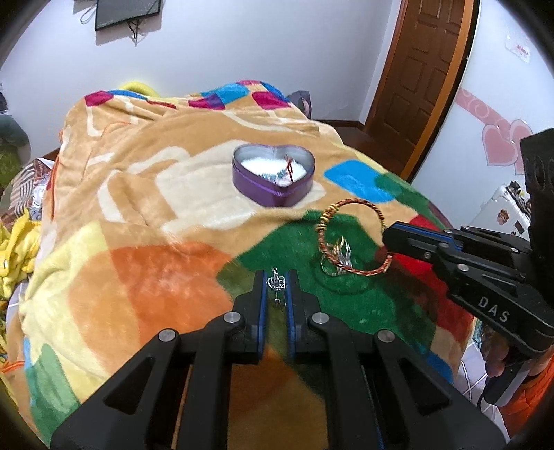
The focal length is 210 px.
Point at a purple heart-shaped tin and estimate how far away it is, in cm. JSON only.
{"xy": [256, 188], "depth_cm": 22.1}
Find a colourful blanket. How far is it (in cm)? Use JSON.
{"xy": [152, 241], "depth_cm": 15.5}
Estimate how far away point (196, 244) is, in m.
0.173
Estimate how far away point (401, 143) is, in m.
1.606
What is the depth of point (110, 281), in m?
0.107
